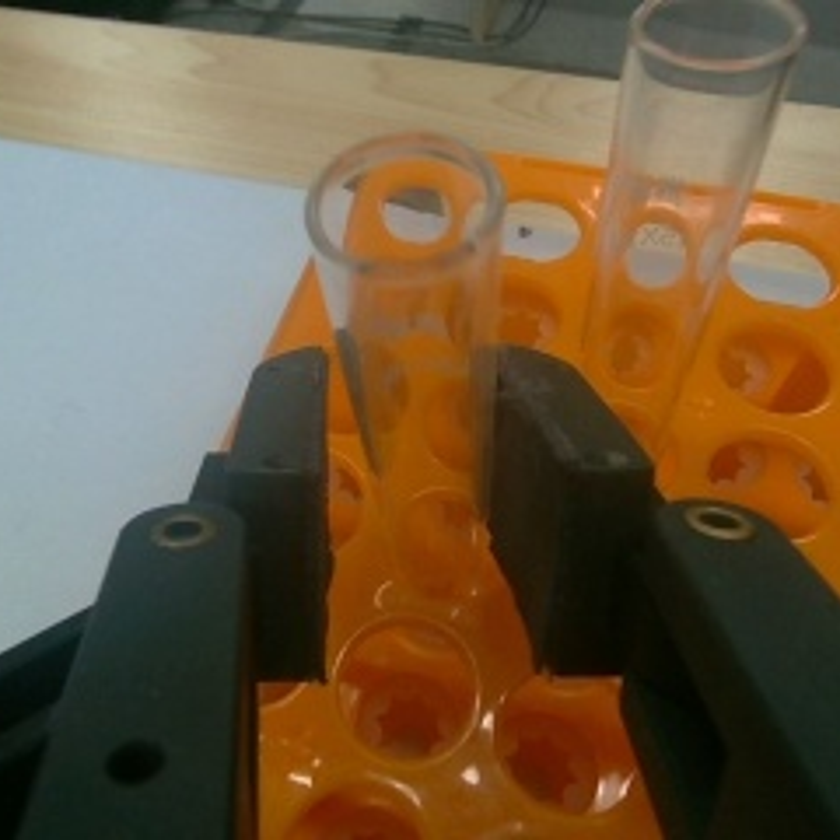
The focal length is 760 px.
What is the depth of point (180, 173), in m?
0.238
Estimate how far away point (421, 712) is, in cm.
10.7
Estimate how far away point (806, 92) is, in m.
1.285
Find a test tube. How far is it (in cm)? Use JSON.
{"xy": [712, 47], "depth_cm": 7.1}
